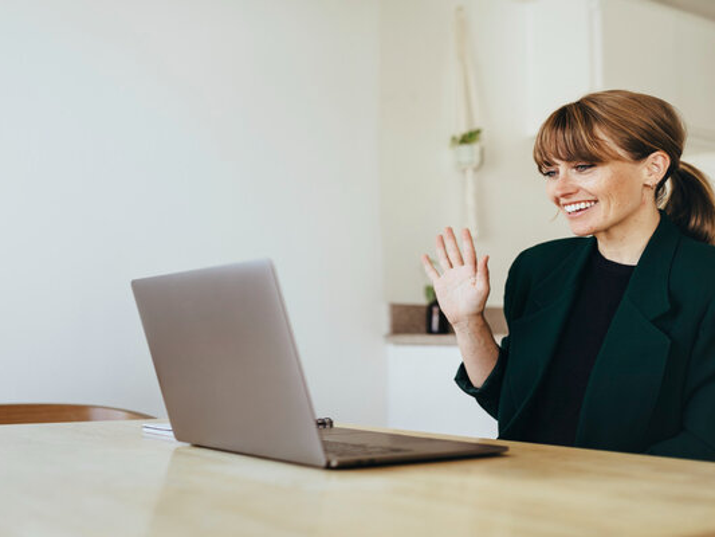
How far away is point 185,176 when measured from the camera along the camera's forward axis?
290cm

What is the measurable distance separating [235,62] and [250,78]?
0.07m

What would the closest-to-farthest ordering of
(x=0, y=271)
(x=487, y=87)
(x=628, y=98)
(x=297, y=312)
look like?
(x=628, y=98)
(x=0, y=271)
(x=297, y=312)
(x=487, y=87)

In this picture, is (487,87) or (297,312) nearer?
(297,312)

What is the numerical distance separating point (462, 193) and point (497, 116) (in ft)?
1.30

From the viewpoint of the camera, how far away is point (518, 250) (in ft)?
12.2

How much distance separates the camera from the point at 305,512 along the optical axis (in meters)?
0.66

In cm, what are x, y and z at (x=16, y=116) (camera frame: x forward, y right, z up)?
(259, -97, 43)

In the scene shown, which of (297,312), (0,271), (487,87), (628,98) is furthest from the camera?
(487,87)

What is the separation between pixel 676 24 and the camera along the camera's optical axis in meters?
3.95

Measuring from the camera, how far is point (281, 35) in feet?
10.4

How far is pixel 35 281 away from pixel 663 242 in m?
1.81

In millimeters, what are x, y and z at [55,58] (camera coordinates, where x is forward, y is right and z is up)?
(2671, -885, 616)

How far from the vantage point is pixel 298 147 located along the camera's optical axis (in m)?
3.17

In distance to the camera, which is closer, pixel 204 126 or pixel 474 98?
pixel 204 126

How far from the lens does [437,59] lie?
11.7 feet

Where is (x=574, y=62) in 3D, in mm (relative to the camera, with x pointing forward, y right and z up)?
(3671, 889, 842)

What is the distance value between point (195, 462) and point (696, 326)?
0.77 meters

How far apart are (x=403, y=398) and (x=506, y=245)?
31.7 inches

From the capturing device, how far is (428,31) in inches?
140

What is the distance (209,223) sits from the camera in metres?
2.94

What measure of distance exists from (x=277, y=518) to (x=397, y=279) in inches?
109

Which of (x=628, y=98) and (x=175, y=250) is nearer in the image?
(x=628, y=98)
